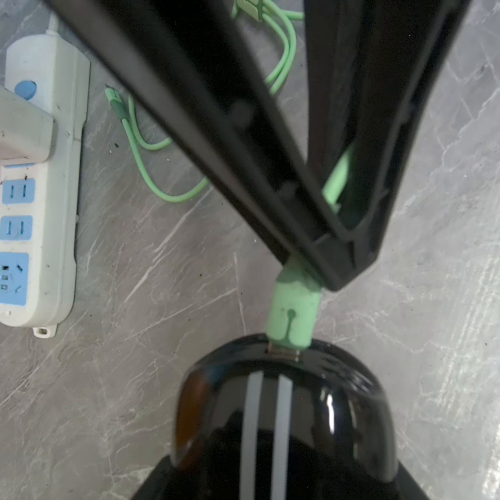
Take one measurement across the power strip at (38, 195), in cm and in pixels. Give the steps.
Real span: about 19.0 cm
Edges: (29, 326), (50, 32)
Span in the image = sqrt((50 - 29)^2 + (326 - 32)^2) = 295 px
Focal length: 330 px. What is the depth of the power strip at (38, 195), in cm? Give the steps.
Distance from the camera = focal length * real span / span in the image = 330 * 19.0 / 295 = 21.3 cm
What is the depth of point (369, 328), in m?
0.175
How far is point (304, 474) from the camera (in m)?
0.064
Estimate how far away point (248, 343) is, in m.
0.078
